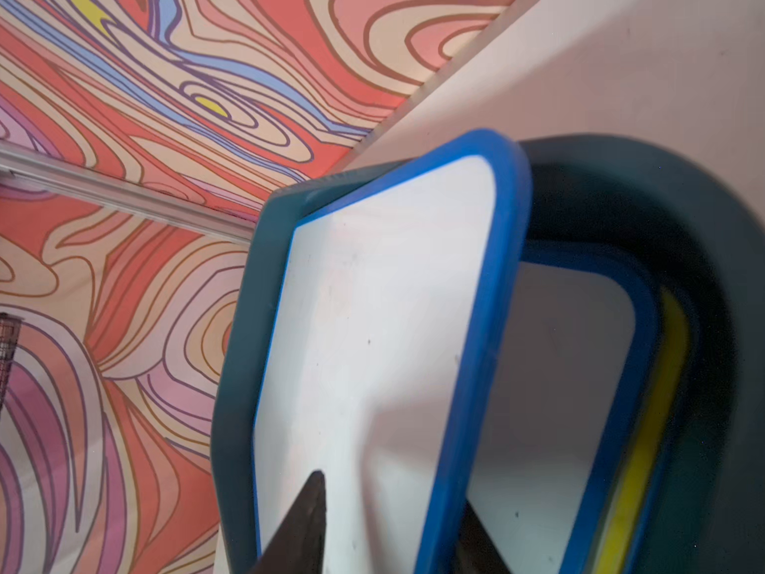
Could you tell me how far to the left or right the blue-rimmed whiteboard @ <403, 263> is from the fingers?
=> Right: 0.005 m
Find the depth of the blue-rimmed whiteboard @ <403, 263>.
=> 0.102 m
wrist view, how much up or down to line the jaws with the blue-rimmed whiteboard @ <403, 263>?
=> Up: 0.051 m
